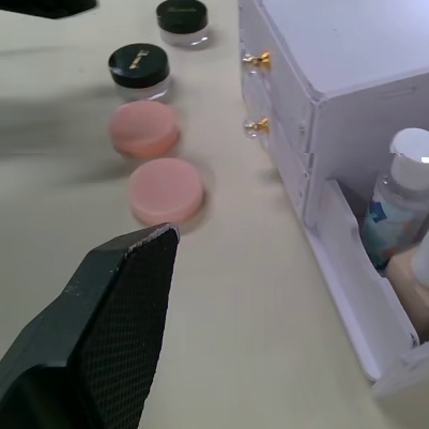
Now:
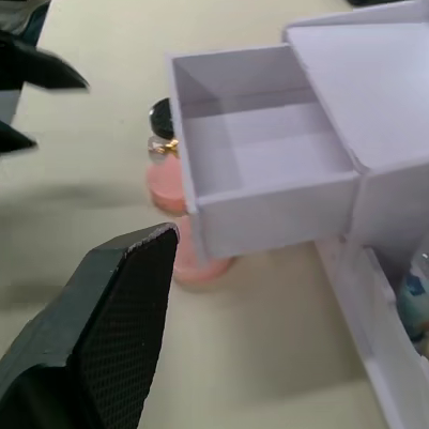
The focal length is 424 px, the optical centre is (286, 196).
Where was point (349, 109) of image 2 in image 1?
[304, 40]
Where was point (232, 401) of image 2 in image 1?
[203, 337]
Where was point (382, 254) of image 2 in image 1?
[343, 186]
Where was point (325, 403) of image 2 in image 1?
[294, 333]
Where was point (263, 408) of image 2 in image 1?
[234, 341]
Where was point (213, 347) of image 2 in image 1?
[182, 288]
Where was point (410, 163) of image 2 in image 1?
[364, 87]
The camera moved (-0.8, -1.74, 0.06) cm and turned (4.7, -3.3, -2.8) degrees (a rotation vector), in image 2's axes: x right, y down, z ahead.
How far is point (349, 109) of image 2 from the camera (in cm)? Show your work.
In image 1: (304, 40)
Lens distortion: small
Corrected for the turn = (304, 40) rotated by (-4.7, 3.3, 2.8) degrees = (334, 79)
Parallax in y = 79 - 109 = -30 px
Pixels from centre = 79 - 196 = -117 px
Depth = (focal length · move down - pixels from centre · move ahead) / parallax = (424 · (-1.74) - (-117) · 0.06) / (-30) = (-737.76 - (-7.02)) / (-30) = -730.74 / (-30) = 24.4 cm
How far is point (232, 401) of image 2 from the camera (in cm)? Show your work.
In image 1: (203, 337)
Lens distortion: small
Corrected for the turn = (203, 337) rotated by (-4.7, 3.3, 2.8) degrees = (218, 371)
Parallax in y = 371 - 401 = -30 px
Pixels from centre = 371 - 196 = 175 px
Depth = (focal length · move down - pixels from centre · move ahead) / parallax = (424 · (-1.74) - 175 · 0.06) / (-30) = (-737.76 - 10.5) / (-30) = -748.26 / (-30) = 24.9 cm
